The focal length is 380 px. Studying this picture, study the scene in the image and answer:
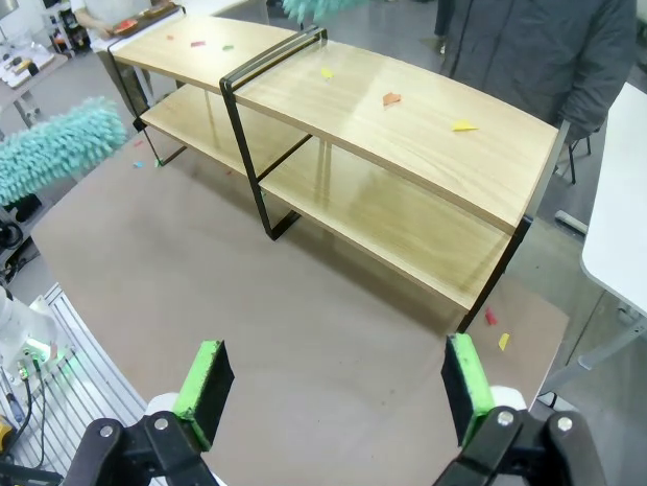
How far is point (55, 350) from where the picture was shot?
0.765m

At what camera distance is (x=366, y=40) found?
2778 millimetres

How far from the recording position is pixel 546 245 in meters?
1.680

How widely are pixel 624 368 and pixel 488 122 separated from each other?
1.583m

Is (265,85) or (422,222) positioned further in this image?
(422,222)

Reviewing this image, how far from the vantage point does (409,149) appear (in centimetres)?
39.0

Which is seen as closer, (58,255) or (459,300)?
(459,300)

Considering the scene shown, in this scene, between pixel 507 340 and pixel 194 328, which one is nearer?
pixel 507 340

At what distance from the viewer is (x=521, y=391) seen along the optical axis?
541 mm

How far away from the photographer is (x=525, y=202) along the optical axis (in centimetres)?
33.9

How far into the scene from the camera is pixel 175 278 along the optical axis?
71.8cm

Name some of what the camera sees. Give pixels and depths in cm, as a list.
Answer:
- shelves (404,119): 42.1 cm

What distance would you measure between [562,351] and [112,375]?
167.1 cm

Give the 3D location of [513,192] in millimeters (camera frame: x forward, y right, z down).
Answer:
(347, 193, -52)

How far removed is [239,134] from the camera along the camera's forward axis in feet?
1.760

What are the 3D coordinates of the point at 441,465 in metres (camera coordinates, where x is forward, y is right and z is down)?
(0.491, 0.184, 0.342)

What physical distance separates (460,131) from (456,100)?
0.065 metres

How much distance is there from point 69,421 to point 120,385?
0.177 m
